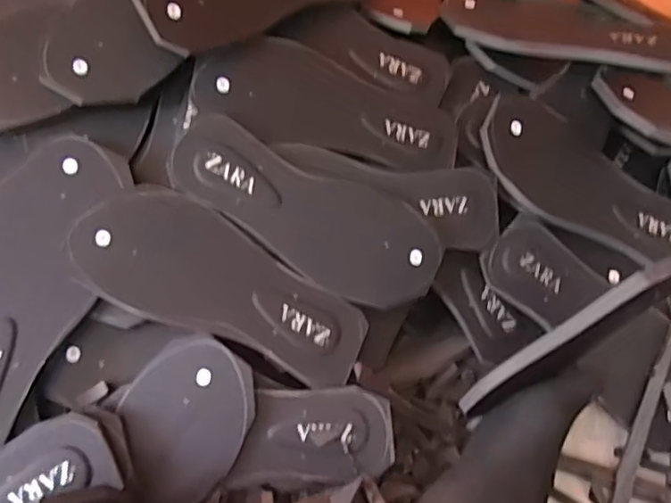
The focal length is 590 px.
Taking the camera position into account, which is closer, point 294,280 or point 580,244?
point 294,280

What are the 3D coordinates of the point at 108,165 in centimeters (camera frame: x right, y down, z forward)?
(-18.9, -7.2, 49.3)

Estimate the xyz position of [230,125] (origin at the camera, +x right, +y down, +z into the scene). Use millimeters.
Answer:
(-91, -109, 512)

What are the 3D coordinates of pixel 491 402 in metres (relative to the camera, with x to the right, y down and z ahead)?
(0.143, 0.139, 0.544)

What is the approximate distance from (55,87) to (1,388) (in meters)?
0.243

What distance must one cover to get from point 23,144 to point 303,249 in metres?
0.246

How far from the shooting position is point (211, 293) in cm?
49.2

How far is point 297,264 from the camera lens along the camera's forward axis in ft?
1.671

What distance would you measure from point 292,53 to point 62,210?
0.246 meters

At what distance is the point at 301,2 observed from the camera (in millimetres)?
562

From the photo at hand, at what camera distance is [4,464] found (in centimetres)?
43.4

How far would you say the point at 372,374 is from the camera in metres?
0.511

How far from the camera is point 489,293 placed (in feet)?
1.831

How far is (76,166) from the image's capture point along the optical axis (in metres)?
0.486

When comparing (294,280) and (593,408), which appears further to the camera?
(593,408)

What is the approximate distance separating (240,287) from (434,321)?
0.203m

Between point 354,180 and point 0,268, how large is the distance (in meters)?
0.296

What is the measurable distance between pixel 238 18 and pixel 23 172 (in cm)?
22.6

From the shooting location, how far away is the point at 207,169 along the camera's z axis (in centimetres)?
49.8

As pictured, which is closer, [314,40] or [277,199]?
[277,199]

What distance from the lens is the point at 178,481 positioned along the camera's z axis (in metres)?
0.466
